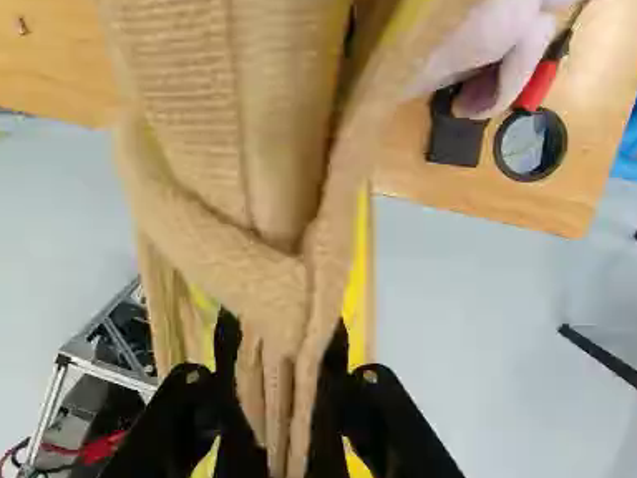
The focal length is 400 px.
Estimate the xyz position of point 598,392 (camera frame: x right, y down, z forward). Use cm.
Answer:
(96.7, 53.0, 151.0)

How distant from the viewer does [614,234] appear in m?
1.363

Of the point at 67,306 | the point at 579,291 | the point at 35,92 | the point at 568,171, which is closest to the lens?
the point at 35,92

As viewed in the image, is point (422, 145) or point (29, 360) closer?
point (422, 145)

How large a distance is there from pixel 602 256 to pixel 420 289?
1.979 ft

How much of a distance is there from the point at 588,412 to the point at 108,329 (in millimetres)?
1620

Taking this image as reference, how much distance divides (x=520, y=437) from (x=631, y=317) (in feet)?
1.832

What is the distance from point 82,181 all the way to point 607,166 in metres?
1.237

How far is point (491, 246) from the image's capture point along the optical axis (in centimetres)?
132.4

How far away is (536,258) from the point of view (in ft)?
4.436

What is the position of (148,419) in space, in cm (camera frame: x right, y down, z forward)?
(-4.8, 5.0, 11.0)

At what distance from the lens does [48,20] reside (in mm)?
413

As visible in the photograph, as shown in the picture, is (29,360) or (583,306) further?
(583,306)

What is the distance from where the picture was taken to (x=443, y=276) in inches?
52.48

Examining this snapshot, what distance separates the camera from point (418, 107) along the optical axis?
488 mm

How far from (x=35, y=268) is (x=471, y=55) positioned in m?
1.348

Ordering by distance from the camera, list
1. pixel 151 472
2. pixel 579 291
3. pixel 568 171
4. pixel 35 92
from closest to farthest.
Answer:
1. pixel 151 472
2. pixel 35 92
3. pixel 568 171
4. pixel 579 291

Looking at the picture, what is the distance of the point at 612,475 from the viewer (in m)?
1.615

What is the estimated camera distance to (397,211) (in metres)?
1.255

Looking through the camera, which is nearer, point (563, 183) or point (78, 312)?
point (563, 183)

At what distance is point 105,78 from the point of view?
436 millimetres

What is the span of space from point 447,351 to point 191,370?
1398 mm

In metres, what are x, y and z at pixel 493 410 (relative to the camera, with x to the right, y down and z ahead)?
(0.600, 0.591, 1.483)
